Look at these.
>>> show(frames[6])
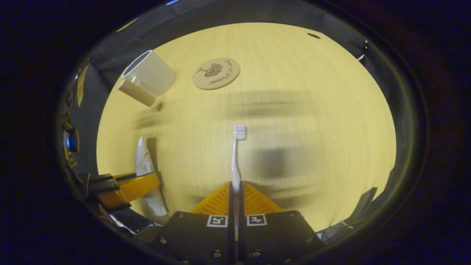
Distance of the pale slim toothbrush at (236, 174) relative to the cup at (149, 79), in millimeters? 227
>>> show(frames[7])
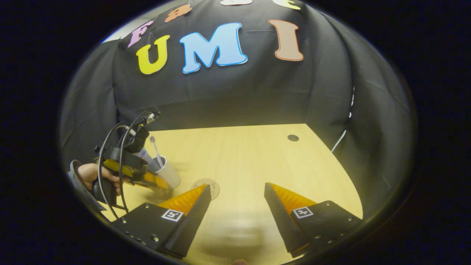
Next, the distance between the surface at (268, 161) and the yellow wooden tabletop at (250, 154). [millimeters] 74
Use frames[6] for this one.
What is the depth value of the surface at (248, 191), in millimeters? 115
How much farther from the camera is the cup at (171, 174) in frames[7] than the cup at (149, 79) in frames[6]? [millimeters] 142
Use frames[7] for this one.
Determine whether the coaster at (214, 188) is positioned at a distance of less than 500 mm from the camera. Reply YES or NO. YES.
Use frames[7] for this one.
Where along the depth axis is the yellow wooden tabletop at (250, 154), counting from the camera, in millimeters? 420
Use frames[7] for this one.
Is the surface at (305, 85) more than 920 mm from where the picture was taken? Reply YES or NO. NO.
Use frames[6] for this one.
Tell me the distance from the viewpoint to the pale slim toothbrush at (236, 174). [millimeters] 138
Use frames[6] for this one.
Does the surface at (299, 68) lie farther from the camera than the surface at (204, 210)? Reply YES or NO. YES.
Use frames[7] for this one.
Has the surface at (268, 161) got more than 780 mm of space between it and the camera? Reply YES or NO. NO.
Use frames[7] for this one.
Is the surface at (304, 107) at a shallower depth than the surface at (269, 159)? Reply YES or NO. NO.
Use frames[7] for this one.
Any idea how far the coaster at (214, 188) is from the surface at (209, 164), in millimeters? 114
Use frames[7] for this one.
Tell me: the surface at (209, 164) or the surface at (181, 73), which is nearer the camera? surface at (209, 164)
